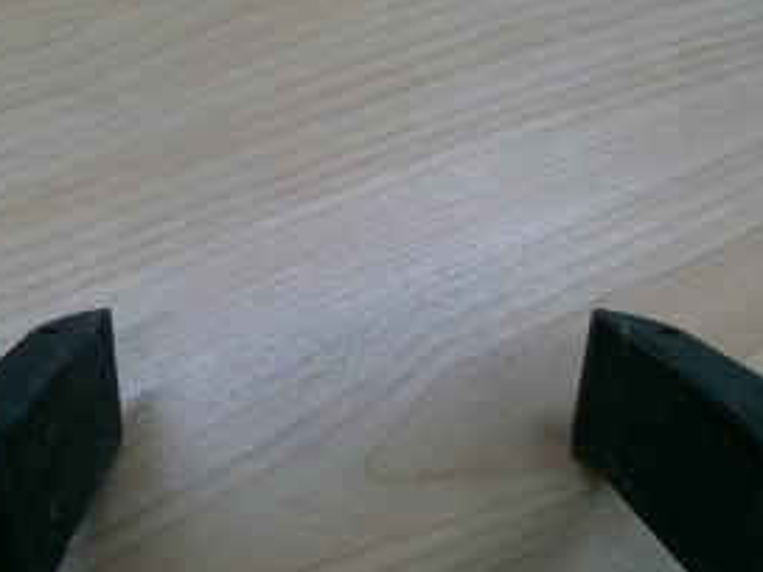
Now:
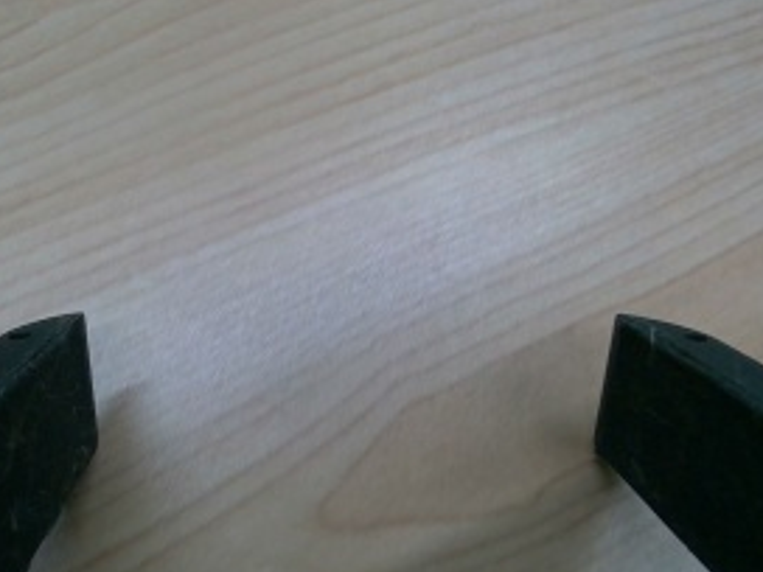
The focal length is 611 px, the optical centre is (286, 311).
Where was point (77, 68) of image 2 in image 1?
[131, 65]
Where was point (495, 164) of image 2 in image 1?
[526, 151]
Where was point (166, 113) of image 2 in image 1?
[215, 105]
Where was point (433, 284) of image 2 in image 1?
[470, 259]
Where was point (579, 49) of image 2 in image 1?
[604, 48]
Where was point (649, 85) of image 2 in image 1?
[673, 81]
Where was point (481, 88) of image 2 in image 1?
[511, 83]
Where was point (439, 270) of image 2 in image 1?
[475, 246]
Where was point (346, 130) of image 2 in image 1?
[384, 120]
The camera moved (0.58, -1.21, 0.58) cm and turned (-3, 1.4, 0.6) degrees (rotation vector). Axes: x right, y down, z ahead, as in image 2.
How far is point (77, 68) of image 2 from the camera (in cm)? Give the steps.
Match in image 1: (131, 65)
Lens distortion: small
Corrected for the turn = (131, 65) rotated by (3, -1.4, -0.6) degrees = (108, 27)
Disparity in y = 27 - 68 = -41 px
Pixels from centre = 27 - 311 = -284 px
Depth = (focal length × move down - pixels from centre × move ahead) / disparity = (611 × (-1.21) - (-284) × 0.58) / (-41) = (-739.31 - (-164.72)) / (-41) = -574.59 / (-41) = 14.0 cm
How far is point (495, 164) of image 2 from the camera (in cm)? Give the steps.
Match in image 1: (526, 151)
Lens distortion: small
Corrected for the turn = (526, 151) rotated by (3, -1.4, -0.6) degrees = (511, 116)
Disparity in y = 116 - 164 = -48 px
Pixels from centre = 116 - 311 = -195 px
Depth = (focal length × move down - pixels from centre × move ahead) / disparity = (611 × (-1.21) - (-195) × 0.58) / (-48) = (-739.31 - (-113.1)) / (-48) = -626.21 / (-48) = 13.0 cm
